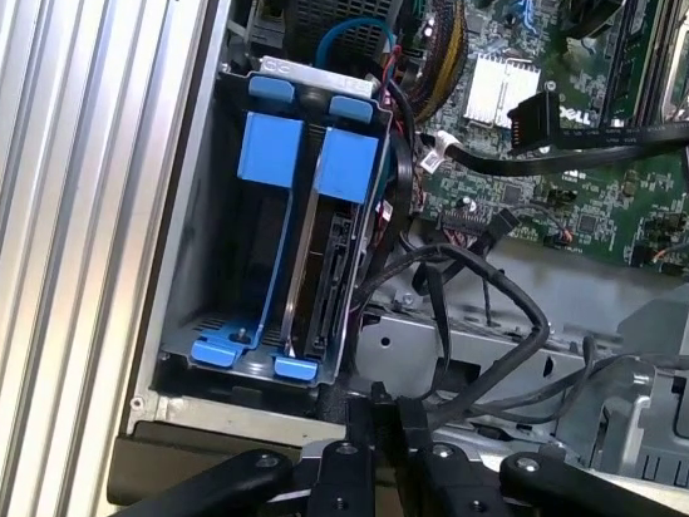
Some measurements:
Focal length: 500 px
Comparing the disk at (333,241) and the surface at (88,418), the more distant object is the surface at (88,418).
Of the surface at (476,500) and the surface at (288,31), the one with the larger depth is the surface at (288,31).
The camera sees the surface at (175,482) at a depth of 18 cm.
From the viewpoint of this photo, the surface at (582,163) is 33 cm away.
